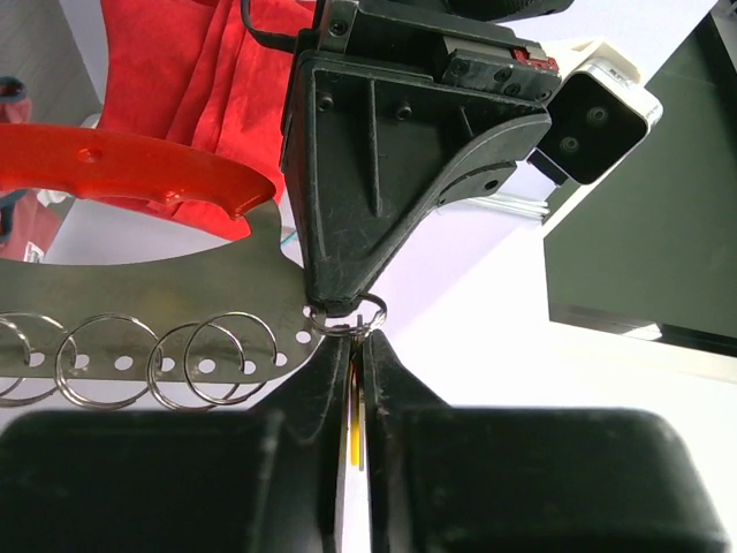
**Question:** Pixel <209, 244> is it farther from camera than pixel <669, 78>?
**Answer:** No

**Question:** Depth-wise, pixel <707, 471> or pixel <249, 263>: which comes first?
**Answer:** Pixel <249, 263>

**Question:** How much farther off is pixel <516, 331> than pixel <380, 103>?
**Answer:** About 72 centimetres

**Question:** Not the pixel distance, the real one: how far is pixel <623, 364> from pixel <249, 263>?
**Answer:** About 100 centimetres

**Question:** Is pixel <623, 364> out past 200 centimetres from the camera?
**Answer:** No

